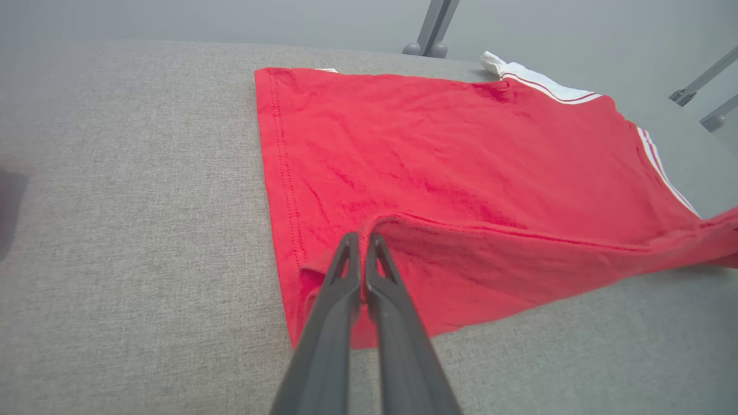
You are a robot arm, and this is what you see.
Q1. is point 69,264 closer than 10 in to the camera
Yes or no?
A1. yes

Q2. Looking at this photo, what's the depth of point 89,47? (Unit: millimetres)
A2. 247 mm

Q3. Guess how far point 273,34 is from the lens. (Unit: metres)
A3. 0.52 m

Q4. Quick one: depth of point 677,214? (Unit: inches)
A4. 10 in

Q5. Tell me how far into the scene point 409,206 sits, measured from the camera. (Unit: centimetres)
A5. 20 cm

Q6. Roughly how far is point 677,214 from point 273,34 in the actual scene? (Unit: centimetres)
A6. 65 cm

